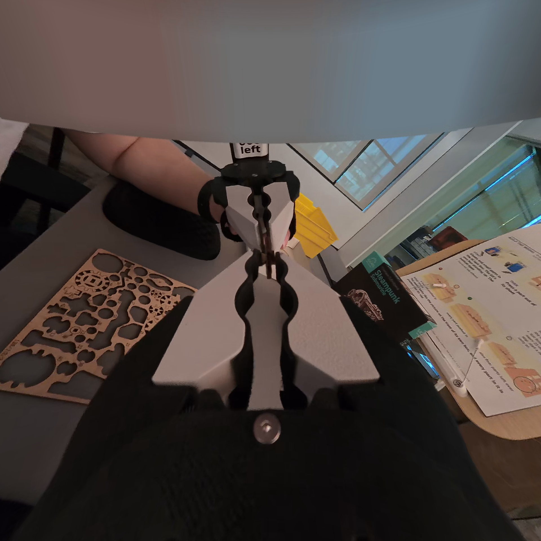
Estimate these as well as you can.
Query: Please tell me the depth of the surface at <126, 331> as seen from the camera. Answer in cm.
Result: About 23.8 cm.
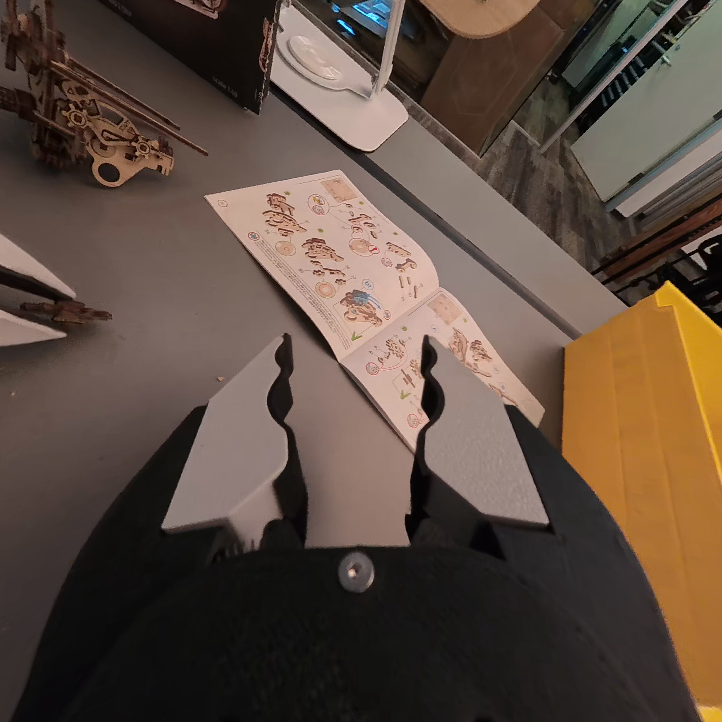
Query: Please tell me the depth of the surface at <48, 691> as seen from the camera. Answer in cm.
Result: About 4.2 cm.
